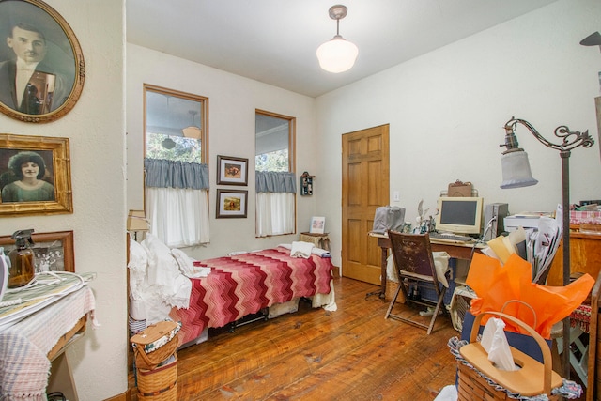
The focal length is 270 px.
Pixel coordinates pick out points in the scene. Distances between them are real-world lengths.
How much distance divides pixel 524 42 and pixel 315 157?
2.85 m

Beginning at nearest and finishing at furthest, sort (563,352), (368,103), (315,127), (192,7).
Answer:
(563,352) → (192,7) → (368,103) → (315,127)

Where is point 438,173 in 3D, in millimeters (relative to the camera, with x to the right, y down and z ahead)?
(1581, -313, 3145)

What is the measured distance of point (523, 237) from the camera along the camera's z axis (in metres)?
1.34

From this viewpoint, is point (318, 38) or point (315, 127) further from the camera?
point (315, 127)

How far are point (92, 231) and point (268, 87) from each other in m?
3.19

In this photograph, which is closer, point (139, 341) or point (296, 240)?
point (139, 341)

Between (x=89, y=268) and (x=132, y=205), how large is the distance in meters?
1.60

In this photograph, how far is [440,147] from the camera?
3.12 meters

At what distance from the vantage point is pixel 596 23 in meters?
2.17

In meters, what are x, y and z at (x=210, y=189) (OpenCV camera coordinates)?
(-1.13, -0.14, 3.45)

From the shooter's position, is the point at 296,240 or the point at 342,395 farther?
the point at 296,240

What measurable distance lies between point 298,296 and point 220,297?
2.75 ft

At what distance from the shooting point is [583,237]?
162 centimetres

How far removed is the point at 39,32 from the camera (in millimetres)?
1352

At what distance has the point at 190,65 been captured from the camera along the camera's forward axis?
10.9ft

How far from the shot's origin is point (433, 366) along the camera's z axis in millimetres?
1969

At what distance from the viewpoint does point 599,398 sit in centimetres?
108

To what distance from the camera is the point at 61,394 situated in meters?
1.30

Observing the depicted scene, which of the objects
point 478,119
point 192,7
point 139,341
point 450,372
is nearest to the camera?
point 139,341

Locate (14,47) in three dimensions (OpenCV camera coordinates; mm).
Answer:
(-1372, -734, 1312)

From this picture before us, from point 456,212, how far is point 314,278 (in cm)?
162

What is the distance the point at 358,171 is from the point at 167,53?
281 cm
